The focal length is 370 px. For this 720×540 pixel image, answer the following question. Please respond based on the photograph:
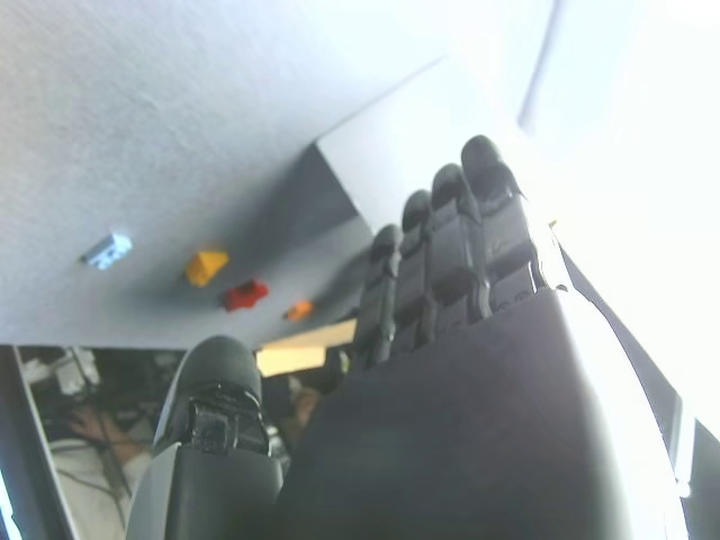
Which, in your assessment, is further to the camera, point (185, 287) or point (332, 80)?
point (185, 287)

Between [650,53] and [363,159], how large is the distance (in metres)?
0.270

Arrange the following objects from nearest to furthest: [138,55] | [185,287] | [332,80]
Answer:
[138,55], [332,80], [185,287]

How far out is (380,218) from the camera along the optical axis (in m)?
0.298

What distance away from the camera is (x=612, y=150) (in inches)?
16.42

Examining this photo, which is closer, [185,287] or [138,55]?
[138,55]

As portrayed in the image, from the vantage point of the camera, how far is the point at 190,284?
0.426 meters

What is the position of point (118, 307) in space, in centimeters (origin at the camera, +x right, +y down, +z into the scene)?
(-28.3, 2.2, 39.2)

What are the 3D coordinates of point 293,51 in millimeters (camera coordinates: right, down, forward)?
(-60, -154, 241)

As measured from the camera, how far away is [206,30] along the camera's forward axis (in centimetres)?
20.2

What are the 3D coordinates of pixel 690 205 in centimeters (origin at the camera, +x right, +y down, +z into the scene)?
(32.4, -8.7, 38.9)

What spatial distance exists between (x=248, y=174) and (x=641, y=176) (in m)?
0.415

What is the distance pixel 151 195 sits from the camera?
0.283 metres

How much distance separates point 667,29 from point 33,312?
0.598 metres

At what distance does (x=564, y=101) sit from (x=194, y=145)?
15.40 inches

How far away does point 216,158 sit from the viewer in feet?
0.935

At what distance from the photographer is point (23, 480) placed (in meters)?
0.472

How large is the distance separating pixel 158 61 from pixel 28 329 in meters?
0.303

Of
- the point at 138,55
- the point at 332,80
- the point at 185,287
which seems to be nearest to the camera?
the point at 138,55

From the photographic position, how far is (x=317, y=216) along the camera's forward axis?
441mm

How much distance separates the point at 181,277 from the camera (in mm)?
407

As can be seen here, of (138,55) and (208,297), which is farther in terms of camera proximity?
(208,297)

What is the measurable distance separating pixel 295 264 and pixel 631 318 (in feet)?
1.675
